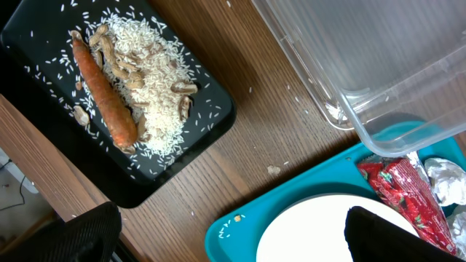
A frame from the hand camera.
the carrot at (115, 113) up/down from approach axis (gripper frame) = down 21 mm
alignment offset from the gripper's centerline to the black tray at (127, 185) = left 135 mm / down 120 mm
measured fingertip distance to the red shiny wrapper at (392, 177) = 211 mm
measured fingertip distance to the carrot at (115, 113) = 208 mm
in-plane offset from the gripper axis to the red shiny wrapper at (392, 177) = right 158 mm / down 72 mm
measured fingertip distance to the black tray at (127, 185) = 246 mm
